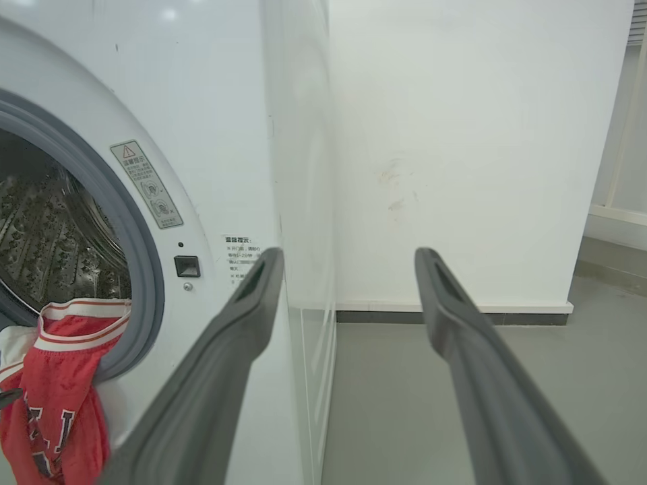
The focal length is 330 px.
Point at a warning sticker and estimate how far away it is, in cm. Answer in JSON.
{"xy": [129, 153], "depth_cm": 28.5}
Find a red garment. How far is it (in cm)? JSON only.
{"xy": [54, 440], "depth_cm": 35.9}
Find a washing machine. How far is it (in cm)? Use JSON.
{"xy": [122, 118], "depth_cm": 27.2}
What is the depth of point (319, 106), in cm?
51.4
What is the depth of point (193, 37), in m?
0.23
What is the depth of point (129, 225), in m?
0.31
